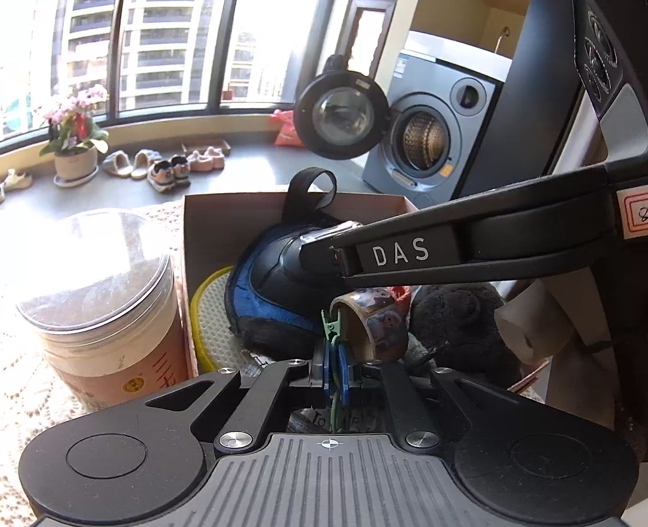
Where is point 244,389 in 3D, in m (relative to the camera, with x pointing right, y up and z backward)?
(-0.024, -0.037, -0.087)

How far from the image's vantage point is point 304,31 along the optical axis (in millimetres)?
1834

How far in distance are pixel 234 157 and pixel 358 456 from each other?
1.94 metres

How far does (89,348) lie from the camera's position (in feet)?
0.25

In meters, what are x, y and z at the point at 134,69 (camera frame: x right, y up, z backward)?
(-1.163, 1.195, -1.411)

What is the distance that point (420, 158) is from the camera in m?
1.57

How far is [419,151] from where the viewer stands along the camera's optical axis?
156.5 centimetres

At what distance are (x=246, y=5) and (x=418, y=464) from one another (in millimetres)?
2319

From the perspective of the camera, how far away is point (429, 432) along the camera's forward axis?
0.06 meters

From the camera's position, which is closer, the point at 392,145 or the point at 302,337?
the point at 302,337

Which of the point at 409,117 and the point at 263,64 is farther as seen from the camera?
the point at 263,64

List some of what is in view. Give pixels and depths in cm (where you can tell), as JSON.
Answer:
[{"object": "small green clip", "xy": [333, 328]}, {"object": "washing machine", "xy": [429, 131], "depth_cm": 147.2}, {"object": "black fuzzy toy", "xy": [459, 318], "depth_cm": 16.0}, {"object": "big jar", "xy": [103, 305], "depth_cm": 8.4}]

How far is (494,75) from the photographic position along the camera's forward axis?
3.445 feet

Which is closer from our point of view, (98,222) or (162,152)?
(98,222)

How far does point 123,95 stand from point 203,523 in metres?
2.19

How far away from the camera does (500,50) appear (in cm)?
138.6

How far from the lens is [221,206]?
0.706 ft

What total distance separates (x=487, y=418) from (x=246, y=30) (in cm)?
231.5
